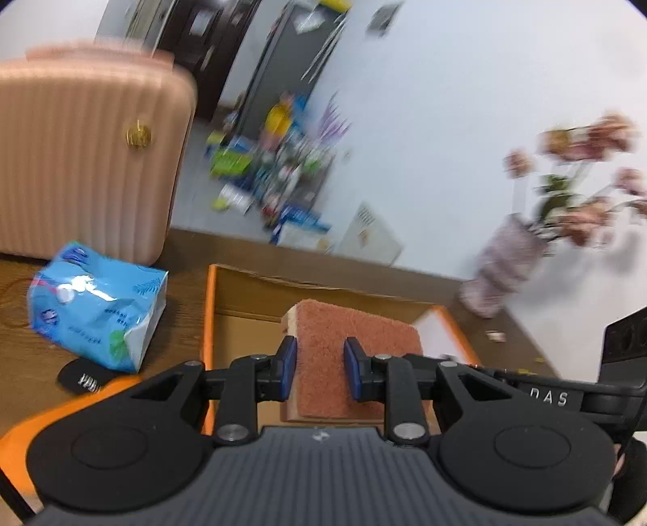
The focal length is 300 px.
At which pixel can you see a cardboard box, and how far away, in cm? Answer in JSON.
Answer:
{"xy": [242, 323], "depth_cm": 34.2}

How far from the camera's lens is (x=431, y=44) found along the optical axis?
1155 millimetres

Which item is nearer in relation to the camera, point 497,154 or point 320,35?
point 497,154

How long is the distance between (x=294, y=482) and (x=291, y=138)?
7.114 ft

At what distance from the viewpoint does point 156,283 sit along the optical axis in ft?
0.865

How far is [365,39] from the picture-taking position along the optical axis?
174.5 centimetres

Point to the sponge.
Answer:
(321, 365)

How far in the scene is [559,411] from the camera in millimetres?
53

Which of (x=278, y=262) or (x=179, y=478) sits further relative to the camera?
(x=278, y=262)

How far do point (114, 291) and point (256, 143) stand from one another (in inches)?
107.98

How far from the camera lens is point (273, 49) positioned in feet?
7.015

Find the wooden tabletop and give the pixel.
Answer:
[24,347]

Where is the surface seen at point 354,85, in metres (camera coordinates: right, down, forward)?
(0.220, -1.276, 1.811)

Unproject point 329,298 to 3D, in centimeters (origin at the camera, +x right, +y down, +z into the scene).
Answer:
(0.8, 3.5, 36.8)

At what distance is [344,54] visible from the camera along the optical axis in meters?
2.017

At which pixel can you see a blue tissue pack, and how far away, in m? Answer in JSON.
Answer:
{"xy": [96, 311], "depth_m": 0.204}

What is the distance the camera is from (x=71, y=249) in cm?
23.1

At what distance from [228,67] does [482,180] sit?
398.8cm

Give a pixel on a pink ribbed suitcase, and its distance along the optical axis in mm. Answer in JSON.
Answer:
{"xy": [81, 149], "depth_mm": 202}

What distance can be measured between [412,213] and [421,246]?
0.531 feet

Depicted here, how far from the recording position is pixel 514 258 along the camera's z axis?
0.559m

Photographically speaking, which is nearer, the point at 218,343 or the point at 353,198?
the point at 218,343
